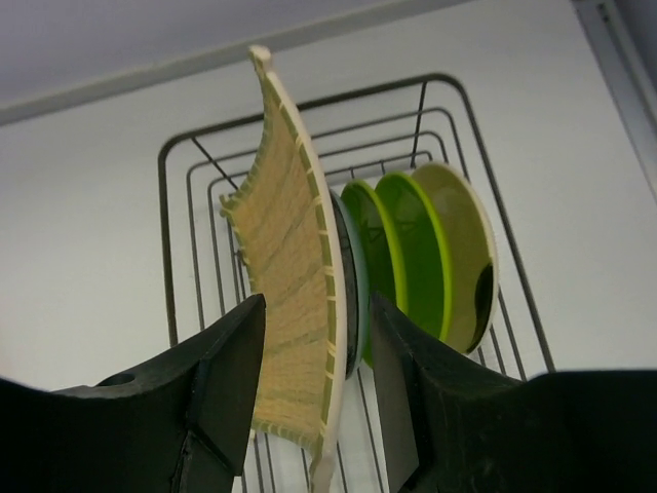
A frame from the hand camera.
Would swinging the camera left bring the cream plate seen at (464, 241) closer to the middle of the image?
no
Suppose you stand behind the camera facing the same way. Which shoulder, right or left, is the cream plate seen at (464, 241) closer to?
right
